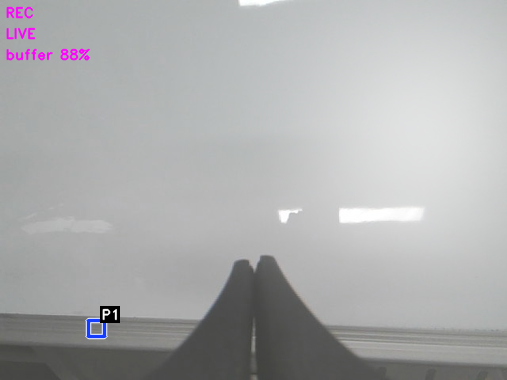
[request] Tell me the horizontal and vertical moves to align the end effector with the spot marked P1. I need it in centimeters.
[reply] Go 10.7 cm left and 11.4 cm down.
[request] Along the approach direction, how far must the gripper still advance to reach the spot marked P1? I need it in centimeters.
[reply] Still 11.5 cm.
